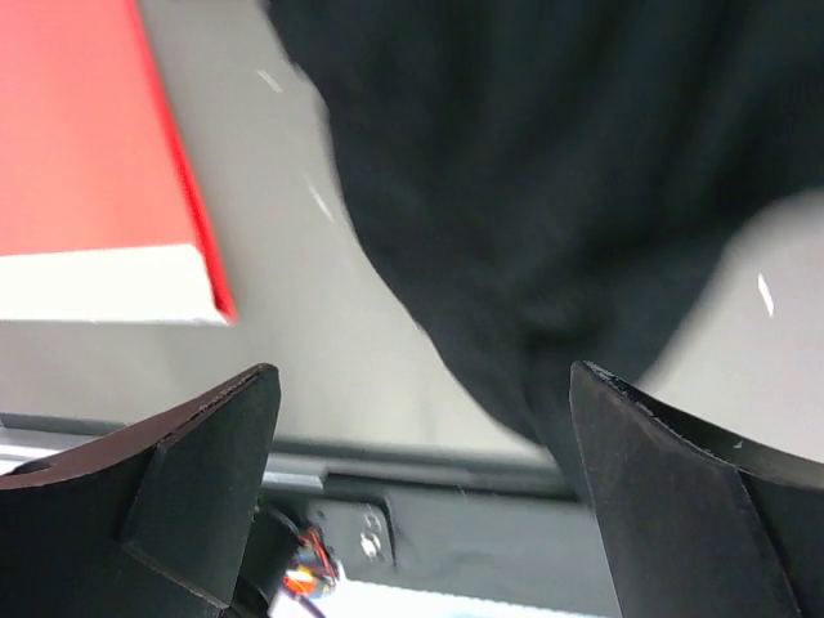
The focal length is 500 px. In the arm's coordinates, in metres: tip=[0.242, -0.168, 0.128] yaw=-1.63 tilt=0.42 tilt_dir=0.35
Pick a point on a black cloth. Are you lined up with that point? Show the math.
Black cloth: at (554, 161)
Spot straight below the gripper: (463, 248)
Offset right in the picture ≈ 0.038 m
Offset up in the picture ≈ 0.042 m
Picture right, in the arm's axes = (cos(yaw), sin(yaw)) = (cos(-1.63), sin(-1.63)) = (-0.059, -0.998)
Picture up, in the arm's axes = (-sin(yaw), cos(yaw)) = (0.998, -0.059)
Move = offset right × picture right + offset up × picture up = 0.038 × (-0.059, -0.998) + 0.042 × (0.998, -0.059) = (0.040, -0.040) m
Target = tip + move = (0.242, -0.168) + (0.040, -0.040) = (0.282, -0.208) m
Distance to move = √(0.040² + (-0.040)²) = 0.057 m
Lined up (within 0.02 m)? 0.057 ≥ 0.02, so no
